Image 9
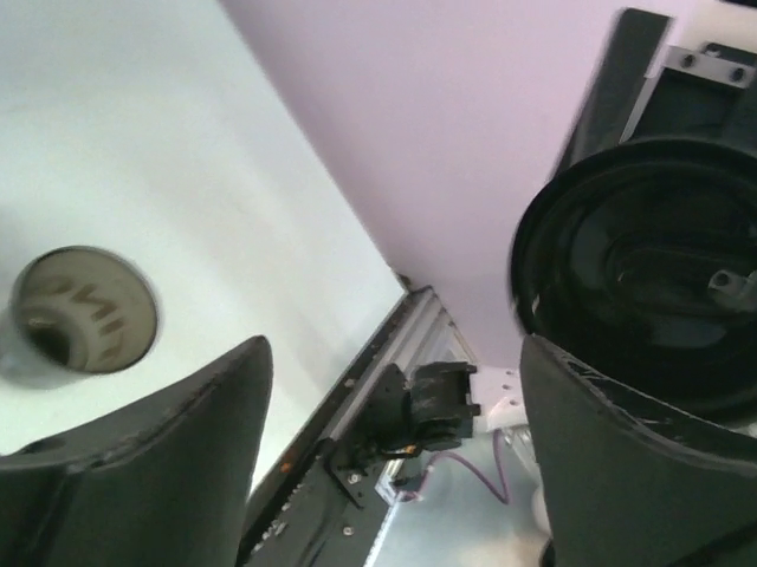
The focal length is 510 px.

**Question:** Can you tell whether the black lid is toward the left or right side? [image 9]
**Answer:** Right

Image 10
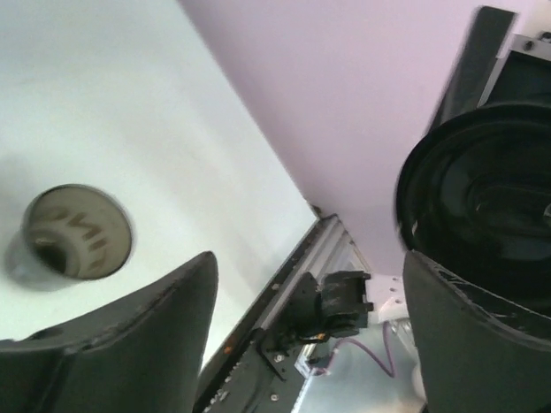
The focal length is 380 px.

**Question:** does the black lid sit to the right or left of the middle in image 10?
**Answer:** Right

